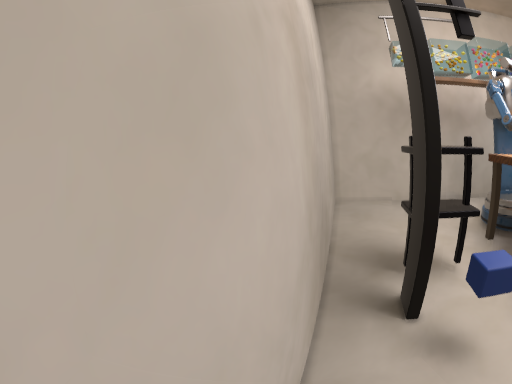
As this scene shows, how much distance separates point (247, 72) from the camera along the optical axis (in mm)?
282

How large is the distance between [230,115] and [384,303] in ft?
4.16

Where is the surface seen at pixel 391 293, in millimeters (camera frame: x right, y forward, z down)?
(756, 1125, 567)

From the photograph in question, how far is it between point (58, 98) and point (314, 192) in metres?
0.87

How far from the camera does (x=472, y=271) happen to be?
0.60m

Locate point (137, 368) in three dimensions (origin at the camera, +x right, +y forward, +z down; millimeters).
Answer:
(-70, 105, 105)

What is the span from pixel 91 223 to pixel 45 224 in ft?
0.08

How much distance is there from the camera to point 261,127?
0.33 metres

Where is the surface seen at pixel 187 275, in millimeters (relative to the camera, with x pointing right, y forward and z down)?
(-49, 163, 60)

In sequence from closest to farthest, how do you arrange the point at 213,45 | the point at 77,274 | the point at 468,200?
1. the point at 77,274
2. the point at 213,45
3. the point at 468,200

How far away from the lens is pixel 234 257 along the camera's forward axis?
0.780 feet

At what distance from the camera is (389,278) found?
50.09 inches

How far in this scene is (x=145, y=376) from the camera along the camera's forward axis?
0.11 metres

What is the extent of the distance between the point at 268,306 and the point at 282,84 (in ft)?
1.36

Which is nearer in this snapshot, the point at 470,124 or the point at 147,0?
the point at 147,0

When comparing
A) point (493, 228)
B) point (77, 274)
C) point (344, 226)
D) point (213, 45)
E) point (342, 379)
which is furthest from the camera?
point (344, 226)

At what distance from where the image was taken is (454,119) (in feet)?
7.93

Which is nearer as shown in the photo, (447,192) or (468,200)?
(468,200)

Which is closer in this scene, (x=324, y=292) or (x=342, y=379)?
(x=342, y=379)

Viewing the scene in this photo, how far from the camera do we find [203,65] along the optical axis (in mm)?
186

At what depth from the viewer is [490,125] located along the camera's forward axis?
86.50 inches

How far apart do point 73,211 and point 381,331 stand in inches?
47.01

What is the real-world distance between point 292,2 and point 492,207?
2079 millimetres
